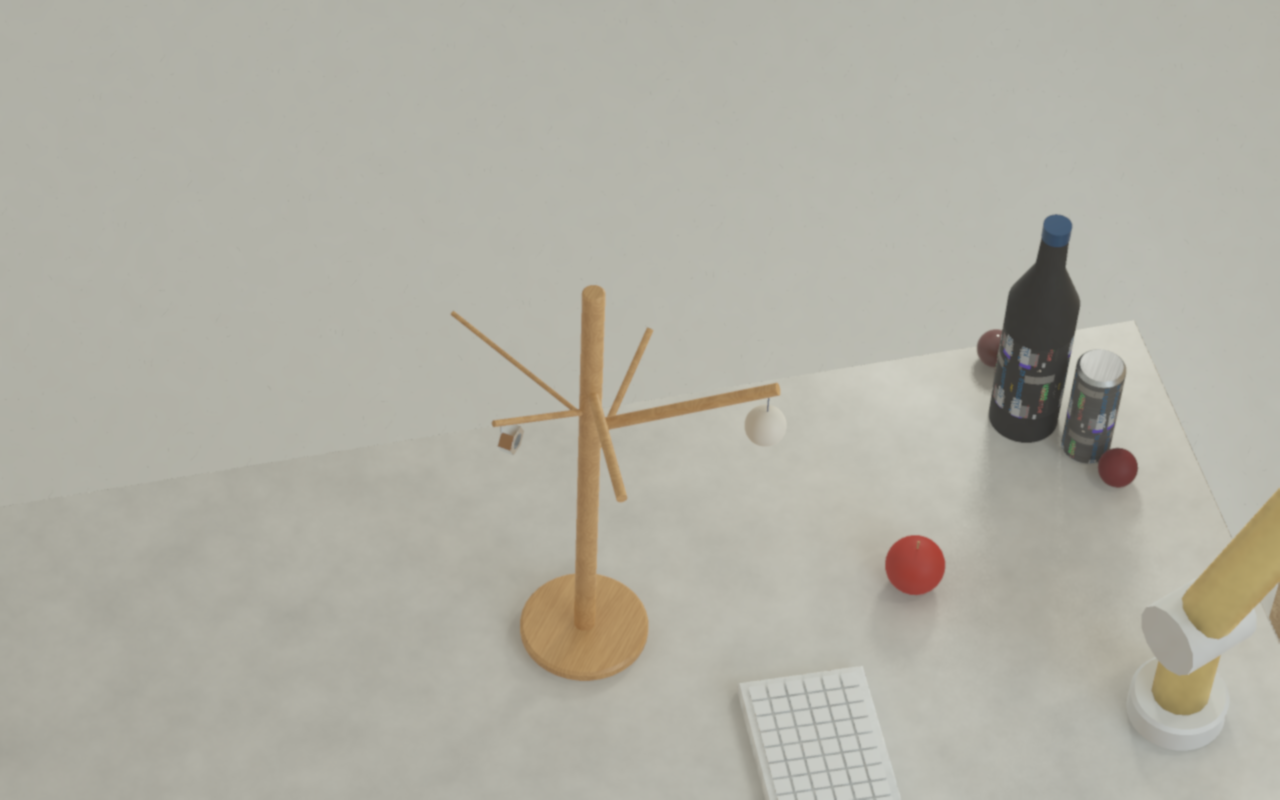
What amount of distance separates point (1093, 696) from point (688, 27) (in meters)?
1.822

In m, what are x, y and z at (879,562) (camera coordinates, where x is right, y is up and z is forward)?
(0.250, -0.170, 3.483)

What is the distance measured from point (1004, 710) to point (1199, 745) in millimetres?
196

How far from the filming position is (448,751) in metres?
3.313

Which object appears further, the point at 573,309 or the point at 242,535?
the point at 573,309

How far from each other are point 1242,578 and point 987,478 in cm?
50.5

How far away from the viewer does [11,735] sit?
3.310 metres

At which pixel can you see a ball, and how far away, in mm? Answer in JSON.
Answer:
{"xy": [1117, 467], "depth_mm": 3527}

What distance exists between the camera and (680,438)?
11.761 ft

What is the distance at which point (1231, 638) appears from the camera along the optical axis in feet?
10.610

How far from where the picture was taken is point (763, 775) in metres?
3.289

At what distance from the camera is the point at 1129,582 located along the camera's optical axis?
11.405 ft

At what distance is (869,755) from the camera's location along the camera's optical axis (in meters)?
3.305

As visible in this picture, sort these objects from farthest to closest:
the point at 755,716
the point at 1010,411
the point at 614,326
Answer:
the point at 614,326, the point at 1010,411, the point at 755,716

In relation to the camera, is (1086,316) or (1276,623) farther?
(1086,316)

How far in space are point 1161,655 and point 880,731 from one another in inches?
11.39

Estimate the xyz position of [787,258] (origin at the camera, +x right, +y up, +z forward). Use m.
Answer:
(0.205, 0.197, 4.646)

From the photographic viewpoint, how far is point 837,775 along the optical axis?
10.787 feet
